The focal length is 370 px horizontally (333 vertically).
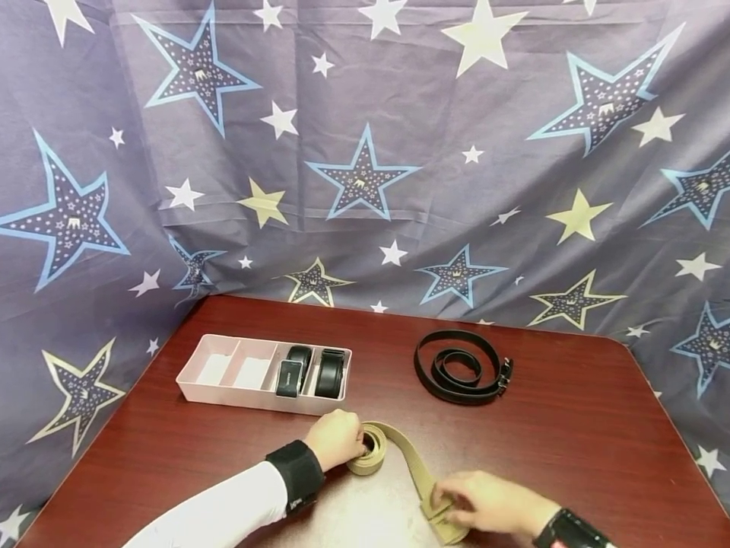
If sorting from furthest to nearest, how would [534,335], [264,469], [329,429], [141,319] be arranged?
1. [534,335]
2. [141,319]
3. [329,429]
4. [264,469]

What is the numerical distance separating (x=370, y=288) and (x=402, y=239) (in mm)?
179

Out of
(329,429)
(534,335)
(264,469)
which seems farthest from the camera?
(534,335)

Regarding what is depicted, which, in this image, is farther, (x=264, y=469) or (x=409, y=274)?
(x=409, y=274)

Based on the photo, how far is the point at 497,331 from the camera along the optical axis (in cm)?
86.8

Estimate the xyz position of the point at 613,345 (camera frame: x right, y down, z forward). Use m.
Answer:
(0.557, 0.179, 0.836)

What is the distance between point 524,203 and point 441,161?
0.562ft

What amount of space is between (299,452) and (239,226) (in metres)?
0.493

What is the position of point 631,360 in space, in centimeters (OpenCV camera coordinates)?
(57.1, 20.7, 79.9)

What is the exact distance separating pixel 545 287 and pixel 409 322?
1.004 ft

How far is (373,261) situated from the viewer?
806mm

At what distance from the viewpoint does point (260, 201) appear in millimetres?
712

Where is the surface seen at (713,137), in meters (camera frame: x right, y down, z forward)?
(0.489, -0.213, 0.524)

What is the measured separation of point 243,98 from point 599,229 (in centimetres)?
63.7

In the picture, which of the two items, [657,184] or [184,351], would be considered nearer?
[657,184]

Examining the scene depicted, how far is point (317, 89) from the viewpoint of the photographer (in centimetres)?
55.9

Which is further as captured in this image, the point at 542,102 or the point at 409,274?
the point at 409,274

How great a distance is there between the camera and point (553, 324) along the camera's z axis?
2.783 ft

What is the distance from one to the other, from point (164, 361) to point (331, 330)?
13.43 inches

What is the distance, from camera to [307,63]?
0.539m

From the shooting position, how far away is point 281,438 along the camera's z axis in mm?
624

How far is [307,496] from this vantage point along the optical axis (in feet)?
1.536

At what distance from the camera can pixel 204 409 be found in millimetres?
660
